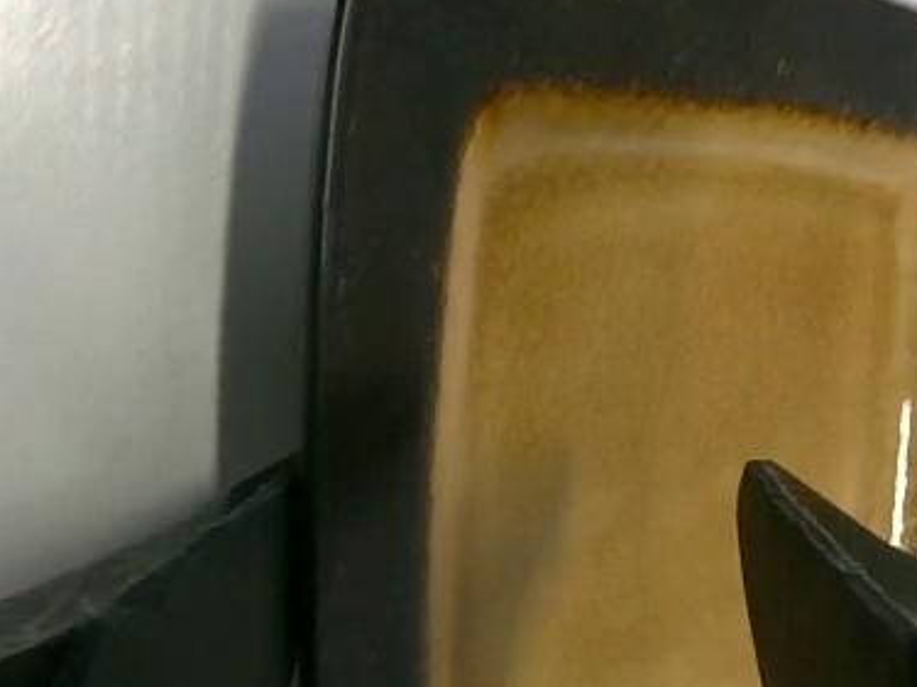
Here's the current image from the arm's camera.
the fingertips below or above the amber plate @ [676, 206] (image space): below
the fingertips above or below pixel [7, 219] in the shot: below
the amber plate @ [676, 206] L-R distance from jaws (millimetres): 27 to the right
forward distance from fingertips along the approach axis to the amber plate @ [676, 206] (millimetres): 59
